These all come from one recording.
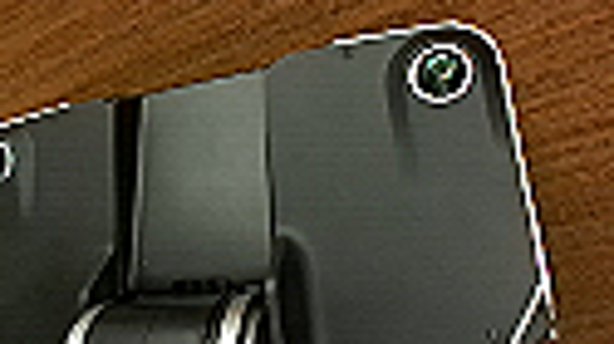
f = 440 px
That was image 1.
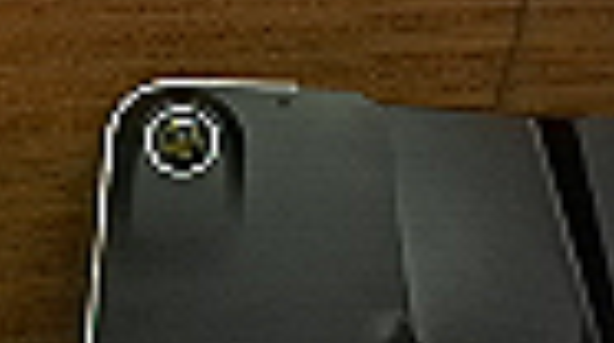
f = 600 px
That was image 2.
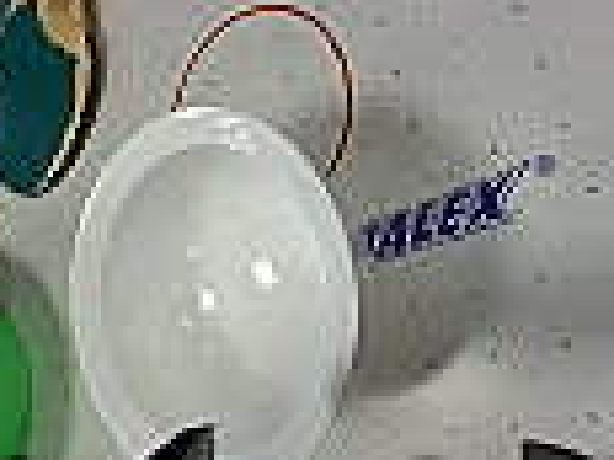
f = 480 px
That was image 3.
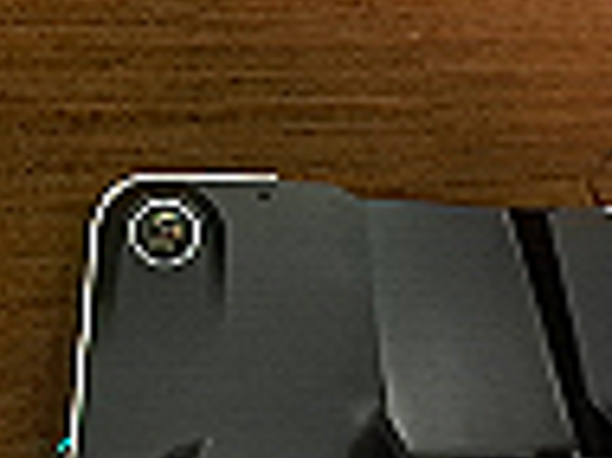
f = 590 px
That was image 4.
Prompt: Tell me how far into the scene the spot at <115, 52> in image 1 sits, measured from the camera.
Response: 80 cm

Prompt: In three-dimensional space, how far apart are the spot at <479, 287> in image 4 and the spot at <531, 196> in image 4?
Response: 16 cm

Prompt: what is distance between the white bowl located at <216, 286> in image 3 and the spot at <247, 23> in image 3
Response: 14 cm

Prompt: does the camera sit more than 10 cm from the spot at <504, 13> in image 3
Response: yes

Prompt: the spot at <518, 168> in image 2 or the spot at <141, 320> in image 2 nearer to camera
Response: the spot at <141, 320> in image 2

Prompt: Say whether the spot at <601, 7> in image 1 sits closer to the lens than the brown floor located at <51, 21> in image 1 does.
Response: yes

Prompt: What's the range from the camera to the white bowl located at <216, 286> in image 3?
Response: 24 cm

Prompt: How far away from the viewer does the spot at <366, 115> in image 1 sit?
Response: 43 cm

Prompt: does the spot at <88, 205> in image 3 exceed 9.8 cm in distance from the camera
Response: yes

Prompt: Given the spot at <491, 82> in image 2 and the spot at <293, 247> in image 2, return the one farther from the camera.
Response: the spot at <491, 82> in image 2

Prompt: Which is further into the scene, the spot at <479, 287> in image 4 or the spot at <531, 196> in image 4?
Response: the spot at <531, 196> in image 4

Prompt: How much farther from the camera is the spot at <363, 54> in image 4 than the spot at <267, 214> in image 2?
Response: 40 cm

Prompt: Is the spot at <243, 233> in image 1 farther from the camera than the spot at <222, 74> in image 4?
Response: no

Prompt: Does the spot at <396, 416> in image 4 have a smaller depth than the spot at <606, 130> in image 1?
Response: yes

